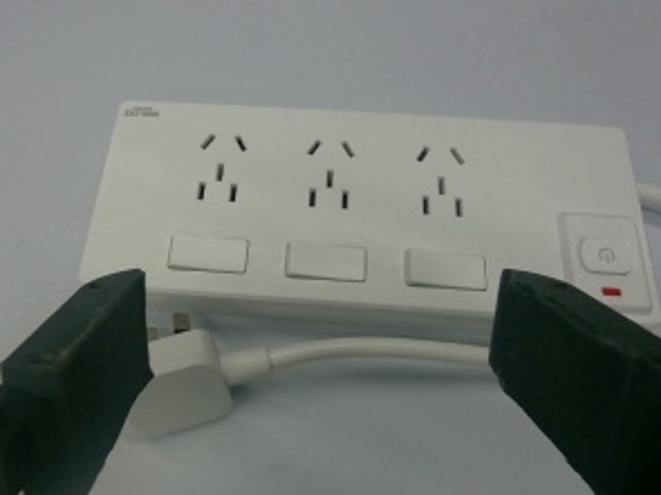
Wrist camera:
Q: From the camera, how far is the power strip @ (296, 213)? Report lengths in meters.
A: 0.189 meters
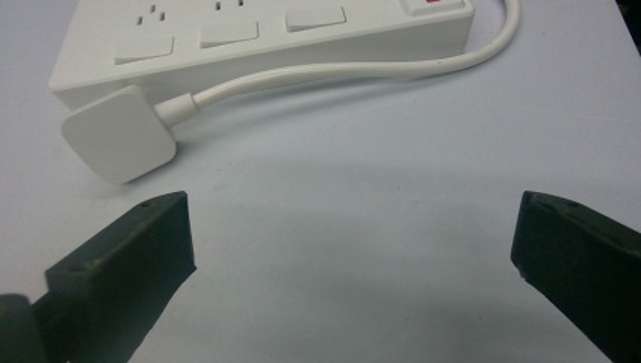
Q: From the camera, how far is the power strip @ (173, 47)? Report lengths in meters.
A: 0.165 meters
